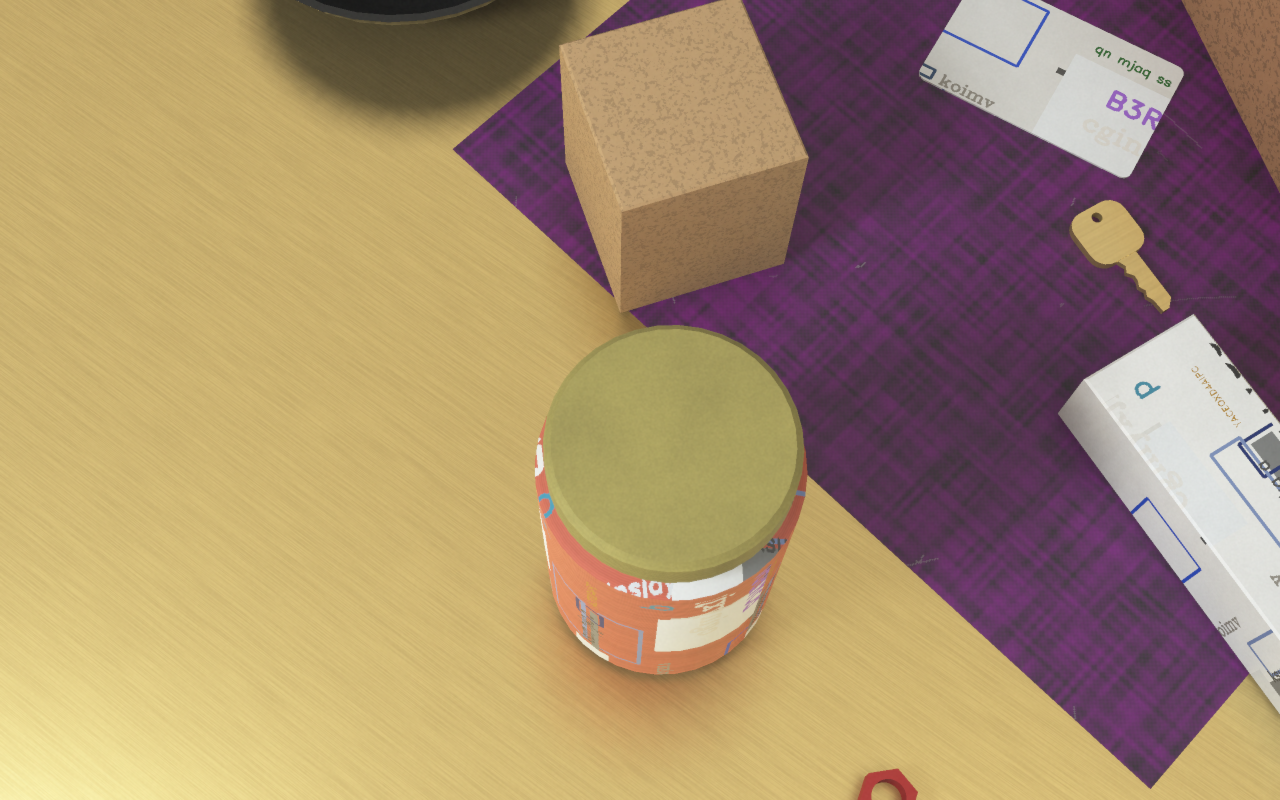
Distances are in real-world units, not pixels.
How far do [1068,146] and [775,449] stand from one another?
238mm

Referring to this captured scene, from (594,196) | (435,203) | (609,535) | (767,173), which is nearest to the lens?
(609,535)

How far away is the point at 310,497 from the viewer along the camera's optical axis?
0.525 metres

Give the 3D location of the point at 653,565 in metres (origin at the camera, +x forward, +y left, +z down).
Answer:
(0.391, -0.003, 0.041)

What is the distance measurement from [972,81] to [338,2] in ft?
0.773

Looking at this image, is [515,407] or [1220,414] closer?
[1220,414]

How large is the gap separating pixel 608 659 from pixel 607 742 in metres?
0.026

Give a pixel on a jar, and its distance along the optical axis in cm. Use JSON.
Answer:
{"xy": [668, 495], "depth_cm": 39.6}

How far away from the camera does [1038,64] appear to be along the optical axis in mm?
589

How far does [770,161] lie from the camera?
485 millimetres

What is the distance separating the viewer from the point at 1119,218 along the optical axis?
0.563m

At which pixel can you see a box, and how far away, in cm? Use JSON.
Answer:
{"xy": [680, 151], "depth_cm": 48.6}

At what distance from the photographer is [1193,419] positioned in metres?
0.504

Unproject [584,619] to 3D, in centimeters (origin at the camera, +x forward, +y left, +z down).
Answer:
(46.7, 1.6, 6.5)

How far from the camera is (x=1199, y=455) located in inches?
19.69

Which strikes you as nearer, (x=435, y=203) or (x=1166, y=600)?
(x=1166, y=600)

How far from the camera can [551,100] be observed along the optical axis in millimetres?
581

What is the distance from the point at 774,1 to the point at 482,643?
0.875 ft

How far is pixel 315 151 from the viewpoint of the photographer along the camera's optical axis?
0.572 m
